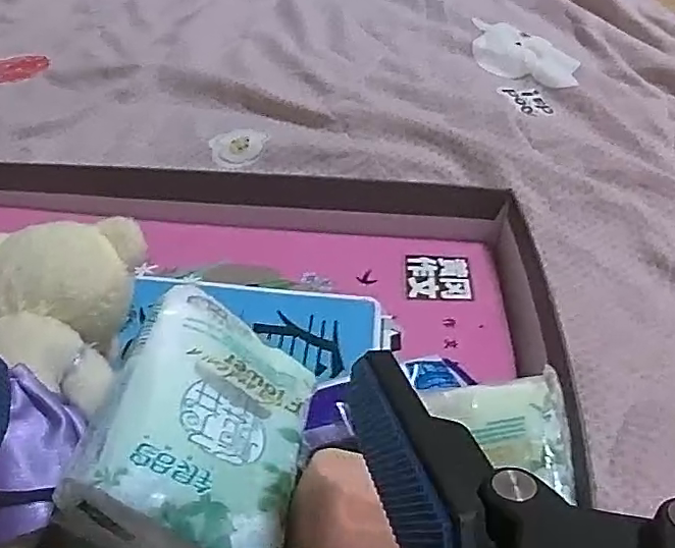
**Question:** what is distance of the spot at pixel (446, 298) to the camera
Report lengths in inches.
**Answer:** 11.3

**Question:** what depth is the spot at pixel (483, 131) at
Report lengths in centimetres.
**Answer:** 38.7

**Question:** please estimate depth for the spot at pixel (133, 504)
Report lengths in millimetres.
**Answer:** 126

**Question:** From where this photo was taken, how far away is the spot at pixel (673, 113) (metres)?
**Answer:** 0.437

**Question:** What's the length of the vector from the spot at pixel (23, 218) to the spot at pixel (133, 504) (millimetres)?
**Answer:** 246

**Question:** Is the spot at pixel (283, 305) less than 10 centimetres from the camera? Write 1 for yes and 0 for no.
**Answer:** 0

